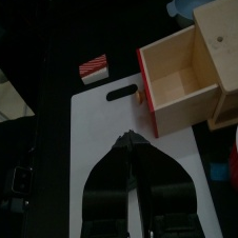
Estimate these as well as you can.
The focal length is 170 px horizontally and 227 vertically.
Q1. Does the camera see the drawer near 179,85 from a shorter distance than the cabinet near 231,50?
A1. No.

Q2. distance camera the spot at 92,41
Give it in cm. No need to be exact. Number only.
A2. 54

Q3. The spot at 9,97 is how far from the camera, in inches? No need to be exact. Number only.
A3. 57

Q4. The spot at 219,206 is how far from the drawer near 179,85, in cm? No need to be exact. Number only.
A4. 20

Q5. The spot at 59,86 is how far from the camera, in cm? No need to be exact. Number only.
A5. 50

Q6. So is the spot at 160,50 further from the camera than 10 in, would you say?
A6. Yes.

